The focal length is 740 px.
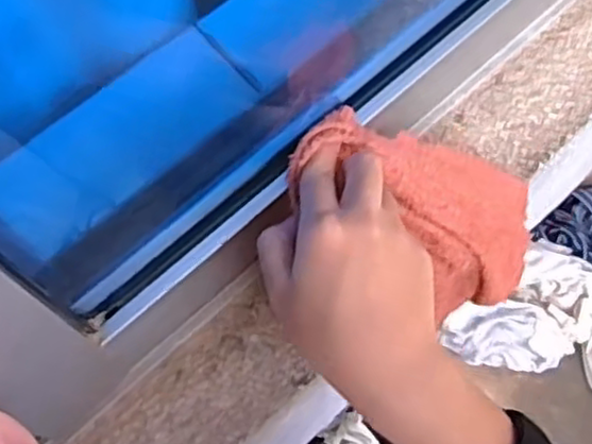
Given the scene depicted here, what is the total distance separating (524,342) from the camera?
1248 mm

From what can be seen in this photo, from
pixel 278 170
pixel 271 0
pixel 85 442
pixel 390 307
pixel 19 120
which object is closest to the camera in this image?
pixel 390 307

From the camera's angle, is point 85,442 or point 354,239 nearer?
point 354,239

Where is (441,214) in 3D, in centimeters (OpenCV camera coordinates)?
(8.4, -0.5, 42.7)

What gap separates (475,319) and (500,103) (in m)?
0.809

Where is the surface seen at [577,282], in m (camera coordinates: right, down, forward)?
(0.515, 0.110, 1.347)

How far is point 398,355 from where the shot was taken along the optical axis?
321 mm

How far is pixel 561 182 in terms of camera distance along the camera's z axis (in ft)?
4.597

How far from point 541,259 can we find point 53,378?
1.156m

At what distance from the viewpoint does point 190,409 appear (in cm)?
43.2

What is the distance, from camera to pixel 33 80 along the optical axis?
1.469 feet

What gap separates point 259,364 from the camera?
0.438m

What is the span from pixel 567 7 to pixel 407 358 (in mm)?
332

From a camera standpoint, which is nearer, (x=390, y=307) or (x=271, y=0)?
(x=390, y=307)

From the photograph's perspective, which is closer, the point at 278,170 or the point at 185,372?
the point at 278,170

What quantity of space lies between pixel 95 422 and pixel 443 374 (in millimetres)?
208

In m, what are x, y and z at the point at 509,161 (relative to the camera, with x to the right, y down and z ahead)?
(0.142, -0.040, 0.490)

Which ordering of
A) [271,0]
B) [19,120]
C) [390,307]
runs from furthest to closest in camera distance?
[271,0] → [19,120] → [390,307]

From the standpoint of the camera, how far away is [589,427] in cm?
129.2

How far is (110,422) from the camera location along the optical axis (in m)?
0.425

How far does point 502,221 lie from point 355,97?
0.147 meters

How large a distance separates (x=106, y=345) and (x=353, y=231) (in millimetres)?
129

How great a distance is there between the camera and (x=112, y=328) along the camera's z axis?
0.353 metres
